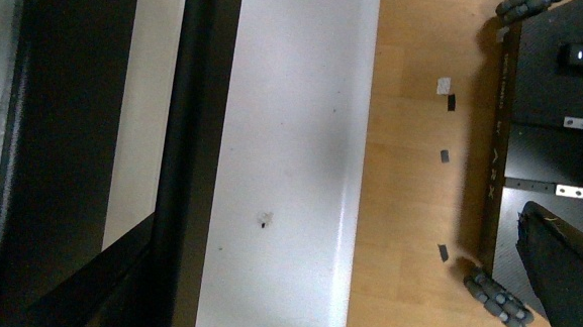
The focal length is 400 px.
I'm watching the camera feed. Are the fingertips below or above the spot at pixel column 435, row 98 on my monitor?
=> below
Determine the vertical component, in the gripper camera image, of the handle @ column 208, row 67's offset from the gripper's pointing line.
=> 3.9 centimetres up
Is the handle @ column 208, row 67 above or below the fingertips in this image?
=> above
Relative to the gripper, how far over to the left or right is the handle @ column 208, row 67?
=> 2.9 centimetres to the left
